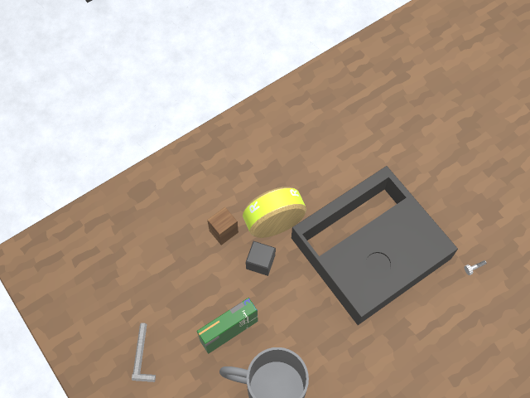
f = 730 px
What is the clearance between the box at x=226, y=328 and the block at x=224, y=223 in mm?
102
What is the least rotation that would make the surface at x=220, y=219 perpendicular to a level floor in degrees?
90
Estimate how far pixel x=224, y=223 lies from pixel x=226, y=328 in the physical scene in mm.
152
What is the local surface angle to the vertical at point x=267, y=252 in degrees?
90
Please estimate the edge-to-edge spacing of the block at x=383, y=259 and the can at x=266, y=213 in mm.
6
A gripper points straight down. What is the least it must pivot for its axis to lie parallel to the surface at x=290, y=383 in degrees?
90
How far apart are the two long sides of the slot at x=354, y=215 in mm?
39
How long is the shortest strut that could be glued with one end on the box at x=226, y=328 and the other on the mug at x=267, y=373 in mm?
34
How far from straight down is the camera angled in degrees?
24
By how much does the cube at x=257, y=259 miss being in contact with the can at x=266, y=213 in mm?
7
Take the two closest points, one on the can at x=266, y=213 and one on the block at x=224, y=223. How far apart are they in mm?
10
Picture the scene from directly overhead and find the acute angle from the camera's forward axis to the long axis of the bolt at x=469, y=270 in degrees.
65
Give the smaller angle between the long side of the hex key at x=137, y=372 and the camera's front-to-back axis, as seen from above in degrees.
4
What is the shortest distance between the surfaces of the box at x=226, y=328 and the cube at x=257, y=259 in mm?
53
